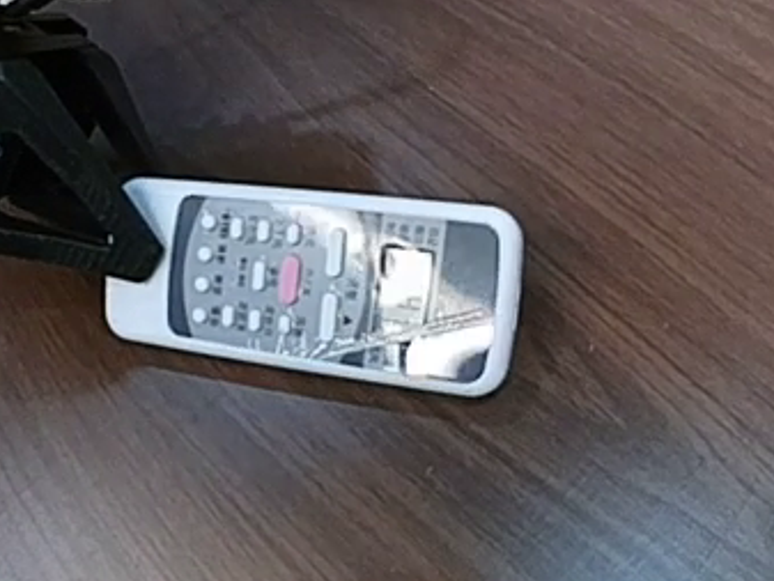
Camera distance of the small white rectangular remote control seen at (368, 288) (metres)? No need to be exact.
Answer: 0.23m
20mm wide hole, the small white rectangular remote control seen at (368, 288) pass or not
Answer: No
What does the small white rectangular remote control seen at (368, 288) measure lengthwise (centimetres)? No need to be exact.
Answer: 11cm
